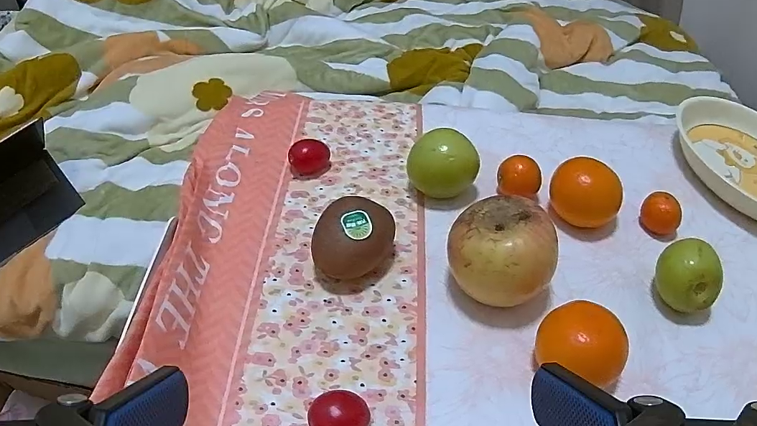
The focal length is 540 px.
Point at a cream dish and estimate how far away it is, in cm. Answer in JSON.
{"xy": [753, 172], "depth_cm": 45.8}
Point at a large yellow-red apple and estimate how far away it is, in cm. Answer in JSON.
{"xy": [502, 249], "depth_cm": 31.1}
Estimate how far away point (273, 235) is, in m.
0.397
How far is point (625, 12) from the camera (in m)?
1.184
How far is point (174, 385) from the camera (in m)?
0.131
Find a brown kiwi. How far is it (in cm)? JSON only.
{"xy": [353, 238], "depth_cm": 34.4}
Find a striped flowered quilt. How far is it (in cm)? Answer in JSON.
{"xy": [290, 36], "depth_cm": 101.3}
